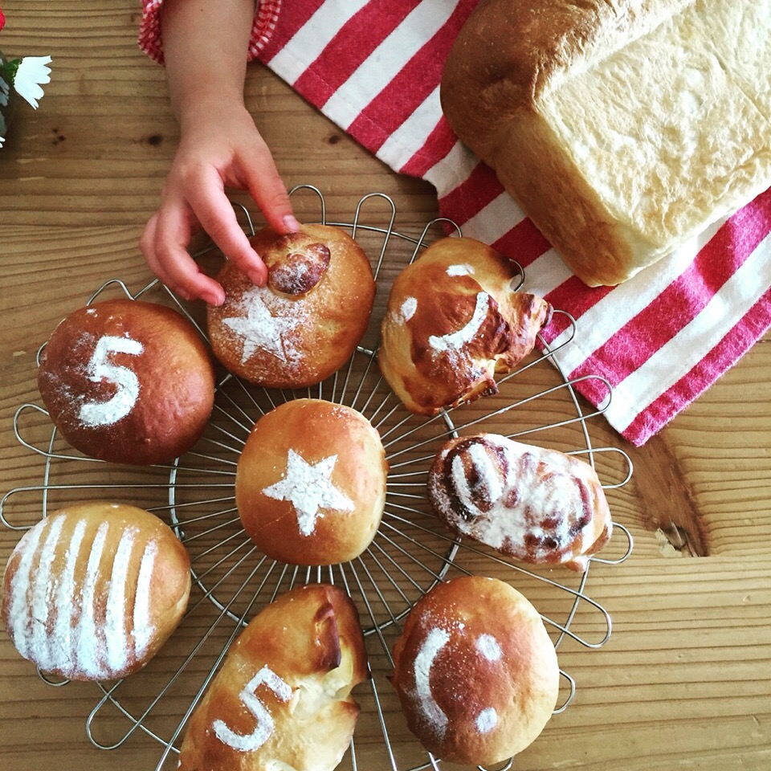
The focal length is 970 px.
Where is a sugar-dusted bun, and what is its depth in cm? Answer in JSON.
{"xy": [475, 671], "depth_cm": 43.5}
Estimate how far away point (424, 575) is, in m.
0.496
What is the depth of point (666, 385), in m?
0.507
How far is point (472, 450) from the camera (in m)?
0.453
